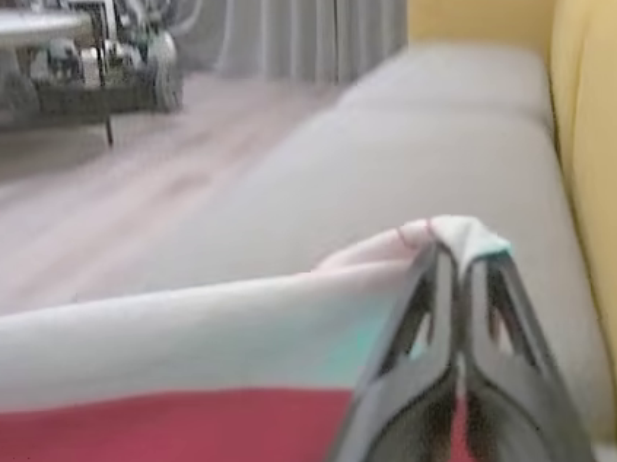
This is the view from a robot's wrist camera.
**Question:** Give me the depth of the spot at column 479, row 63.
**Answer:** Close to 7.1 ft.

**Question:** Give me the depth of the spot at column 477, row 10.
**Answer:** Close to 8.6 ft.

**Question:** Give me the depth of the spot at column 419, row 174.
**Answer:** Close to 3.6 ft.

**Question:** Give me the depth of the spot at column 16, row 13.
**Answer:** Close to 8.6 ft.

